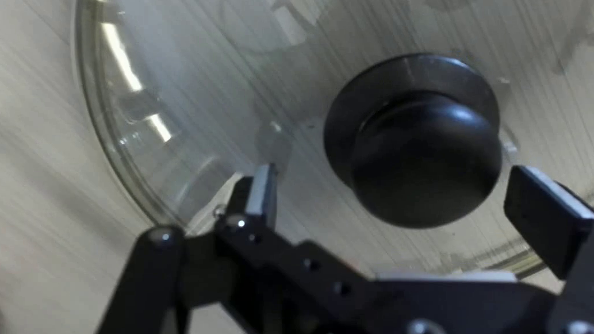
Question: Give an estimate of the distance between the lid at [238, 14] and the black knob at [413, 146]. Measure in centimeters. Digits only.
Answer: 8.0

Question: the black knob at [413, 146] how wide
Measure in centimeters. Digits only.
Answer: 6.4

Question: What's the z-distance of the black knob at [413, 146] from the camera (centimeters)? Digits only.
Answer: 14.3

